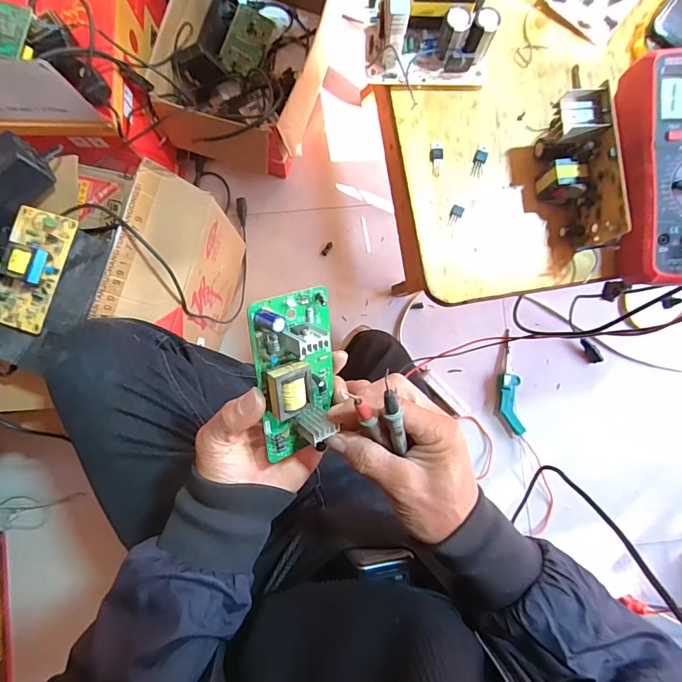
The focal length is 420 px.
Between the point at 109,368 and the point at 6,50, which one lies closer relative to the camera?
the point at 109,368

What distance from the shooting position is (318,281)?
0.914 m

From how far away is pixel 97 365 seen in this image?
44.8 cm

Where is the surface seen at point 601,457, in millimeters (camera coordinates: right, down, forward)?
(570, 255, 912)

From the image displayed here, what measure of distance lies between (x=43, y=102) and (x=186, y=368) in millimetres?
446

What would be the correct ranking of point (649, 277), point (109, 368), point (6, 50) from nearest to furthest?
point (649, 277)
point (109, 368)
point (6, 50)

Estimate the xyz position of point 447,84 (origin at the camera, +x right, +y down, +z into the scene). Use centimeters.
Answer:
(9.5, -22.9, 37.1)

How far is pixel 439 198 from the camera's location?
370 mm

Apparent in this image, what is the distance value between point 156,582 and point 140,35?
2.852ft

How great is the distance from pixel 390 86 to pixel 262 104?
582 mm

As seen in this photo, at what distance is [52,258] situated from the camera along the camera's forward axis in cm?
52.6

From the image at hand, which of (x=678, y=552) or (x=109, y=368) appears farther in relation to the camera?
(x=678, y=552)

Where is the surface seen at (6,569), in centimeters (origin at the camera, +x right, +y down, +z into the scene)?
(-68.8, 47.0, 85.7)

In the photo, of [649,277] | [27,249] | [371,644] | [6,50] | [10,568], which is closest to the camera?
[371,644]

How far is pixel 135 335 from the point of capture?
48.7 cm

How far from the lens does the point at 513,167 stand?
372 millimetres

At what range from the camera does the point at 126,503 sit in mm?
449

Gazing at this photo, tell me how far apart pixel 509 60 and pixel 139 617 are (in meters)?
0.537

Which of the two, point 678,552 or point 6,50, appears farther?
point 678,552

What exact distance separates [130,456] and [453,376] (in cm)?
67.2

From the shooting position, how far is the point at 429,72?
367mm

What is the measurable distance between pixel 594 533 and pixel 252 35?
49.77 inches

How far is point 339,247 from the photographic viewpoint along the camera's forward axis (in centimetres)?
92.0
